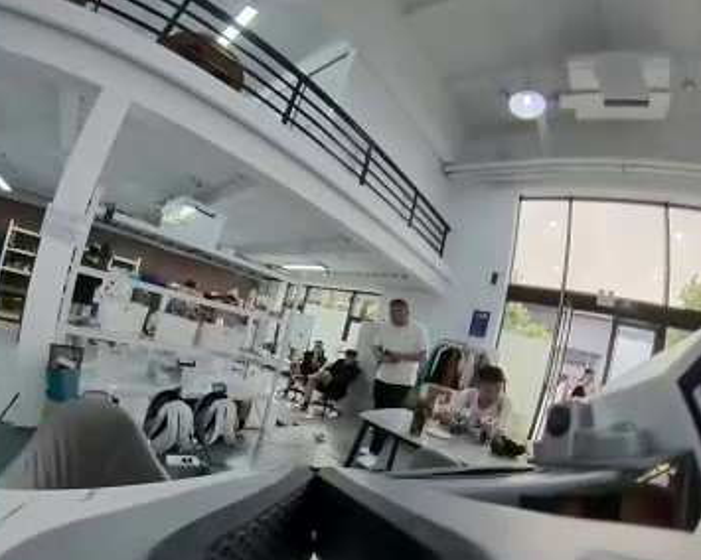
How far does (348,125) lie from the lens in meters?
3.45

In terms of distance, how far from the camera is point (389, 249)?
396.5 cm

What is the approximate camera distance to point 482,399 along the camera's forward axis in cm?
181.6

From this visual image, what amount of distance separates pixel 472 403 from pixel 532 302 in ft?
11.62

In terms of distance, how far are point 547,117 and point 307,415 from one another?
6.36 metres

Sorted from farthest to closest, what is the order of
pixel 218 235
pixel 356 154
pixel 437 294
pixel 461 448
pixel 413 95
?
pixel 437 294 → pixel 413 95 → pixel 356 154 → pixel 218 235 → pixel 461 448

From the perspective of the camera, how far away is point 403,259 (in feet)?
13.89

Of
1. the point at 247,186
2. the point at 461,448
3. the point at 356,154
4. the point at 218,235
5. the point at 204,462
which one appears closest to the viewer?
the point at 461,448

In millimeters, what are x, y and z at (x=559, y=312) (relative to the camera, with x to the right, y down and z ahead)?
(3380, 430, 4346)

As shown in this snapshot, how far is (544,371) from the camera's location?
13.783 ft

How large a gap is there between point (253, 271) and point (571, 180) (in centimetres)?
539.4

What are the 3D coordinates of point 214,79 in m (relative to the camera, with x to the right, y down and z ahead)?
(-0.980, -1.559, 1.957)

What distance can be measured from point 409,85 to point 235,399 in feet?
16.27

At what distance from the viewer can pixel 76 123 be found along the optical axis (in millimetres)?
2023

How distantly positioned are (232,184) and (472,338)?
13.999 feet

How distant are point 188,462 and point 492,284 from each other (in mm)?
4982

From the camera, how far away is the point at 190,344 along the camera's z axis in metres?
2.08

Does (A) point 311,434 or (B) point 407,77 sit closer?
(A) point 311,434

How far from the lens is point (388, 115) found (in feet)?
14.12

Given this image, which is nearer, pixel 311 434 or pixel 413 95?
pixel 311 434

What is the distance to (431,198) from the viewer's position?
5.35 m

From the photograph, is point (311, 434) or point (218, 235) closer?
point (218, 235)

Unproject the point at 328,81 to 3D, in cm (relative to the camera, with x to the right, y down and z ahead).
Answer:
(-24.6, -275.1, 382.1)
